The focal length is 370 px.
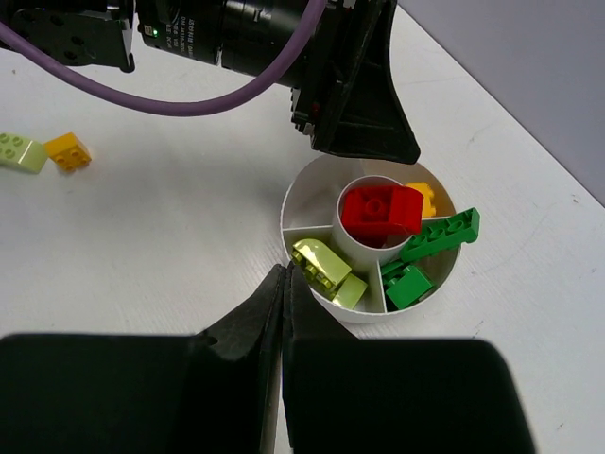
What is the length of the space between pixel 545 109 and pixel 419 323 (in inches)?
11.33

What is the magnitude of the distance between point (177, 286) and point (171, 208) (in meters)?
0.09

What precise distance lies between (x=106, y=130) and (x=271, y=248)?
24.9 cm

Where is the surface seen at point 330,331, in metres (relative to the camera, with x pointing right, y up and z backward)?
(0.006, -0.022, -0.082)

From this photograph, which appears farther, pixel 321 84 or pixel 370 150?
pixel 370 150

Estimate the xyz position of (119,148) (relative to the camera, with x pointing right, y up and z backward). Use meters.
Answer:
(-0.214, 0.098, -0.429)

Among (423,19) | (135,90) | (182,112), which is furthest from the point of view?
(423,19)

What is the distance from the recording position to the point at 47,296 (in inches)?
14.50

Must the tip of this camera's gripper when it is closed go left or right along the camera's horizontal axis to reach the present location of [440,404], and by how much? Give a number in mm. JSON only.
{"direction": "right", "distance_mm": 18}

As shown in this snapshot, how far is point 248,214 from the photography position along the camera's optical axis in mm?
404

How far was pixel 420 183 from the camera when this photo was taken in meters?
0.33

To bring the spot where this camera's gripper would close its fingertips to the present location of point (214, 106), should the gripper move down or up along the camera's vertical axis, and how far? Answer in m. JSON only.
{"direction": "up", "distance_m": 0.088}

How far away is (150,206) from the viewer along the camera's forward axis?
40.5cm

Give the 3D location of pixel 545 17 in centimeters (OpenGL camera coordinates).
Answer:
(24.4, 21.6, -36.8)

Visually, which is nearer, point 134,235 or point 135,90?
point 134,235

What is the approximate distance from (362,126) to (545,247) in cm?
28.0

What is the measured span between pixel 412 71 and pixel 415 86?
0.97 inches

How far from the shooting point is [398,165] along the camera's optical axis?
332 mm

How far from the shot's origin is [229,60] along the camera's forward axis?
0.784 ft

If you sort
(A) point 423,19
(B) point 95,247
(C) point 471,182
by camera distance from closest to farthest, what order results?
1. (B) point 95,247
2. (C) point 471,182
3. (A) point 423,19

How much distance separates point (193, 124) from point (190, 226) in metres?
0.13

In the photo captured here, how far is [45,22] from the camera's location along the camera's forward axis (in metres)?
0.20

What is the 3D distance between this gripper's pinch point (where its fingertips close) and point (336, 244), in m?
0.15

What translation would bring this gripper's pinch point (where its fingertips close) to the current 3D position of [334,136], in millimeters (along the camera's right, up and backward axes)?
(28, 84, -109)

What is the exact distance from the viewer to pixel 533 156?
0.44 m

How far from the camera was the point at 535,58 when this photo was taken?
1.305 feet

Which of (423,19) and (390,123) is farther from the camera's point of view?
(423,19)
